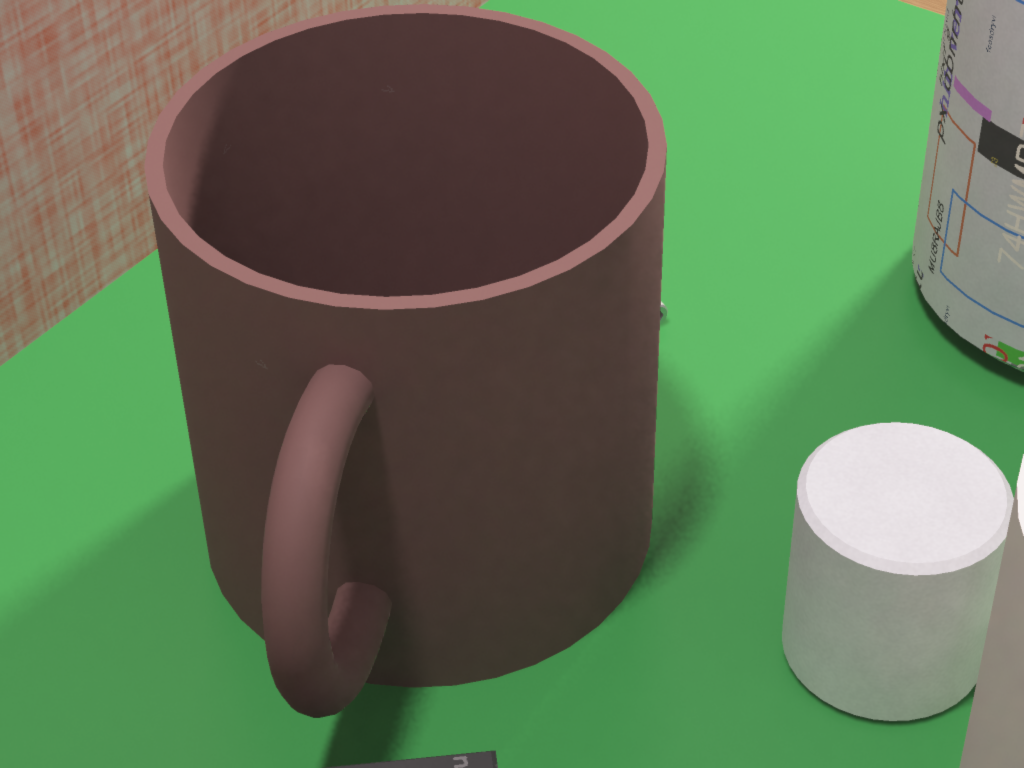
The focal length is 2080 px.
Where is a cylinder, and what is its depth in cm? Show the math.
Position in the image: (893, 569)
Endpoints: (860, 715), (918, 425)
Span in pixels = sqrt((918 - 860)^2 + (715 - 425)^2) = 296 px
Actual span: about 5.1 cm
Depth = focal length * actual span / span in pixels = 2080 * 5.1 / 296 = 35.8 cm
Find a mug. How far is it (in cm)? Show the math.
Position in the image: (432, 391)
Endpoints: (181, 389), (660, 309)
Span in pixels = sqrt((660 - 181)^2 + (389 - 309)^2) = 486 px
Actual span: about 8.3 cm
Depth = focal length * actual span / span in pixels = 2080 * 8.3 / 486 = 35.5 cm
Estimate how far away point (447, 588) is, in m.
0.353
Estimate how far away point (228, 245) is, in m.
0.382
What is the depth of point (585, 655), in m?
0.375
